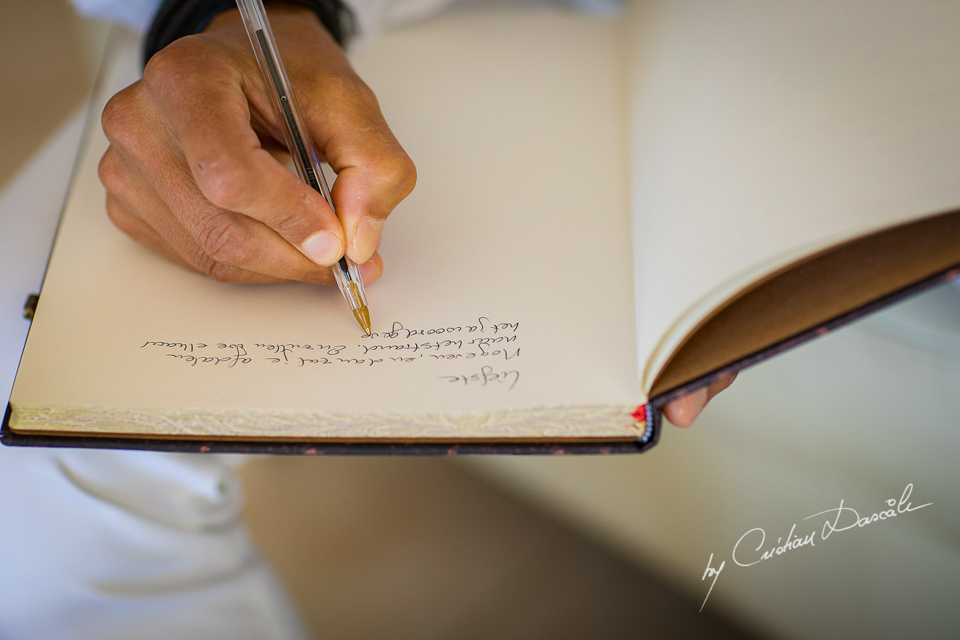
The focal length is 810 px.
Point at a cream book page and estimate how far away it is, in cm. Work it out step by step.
Pixel: (443, 288)
Endpoints: (16, 408), (625, 183)
Span in the image = √((625 - 16)² + (408 - 183)²) = 649 px
True span ≈ 20.5 cm
Distance from the camera = focal length · true span / span in the image = 810 · 20.5 / 649 = 25.6 cm
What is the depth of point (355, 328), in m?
0.25
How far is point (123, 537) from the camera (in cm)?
31.5
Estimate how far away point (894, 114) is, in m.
0.23
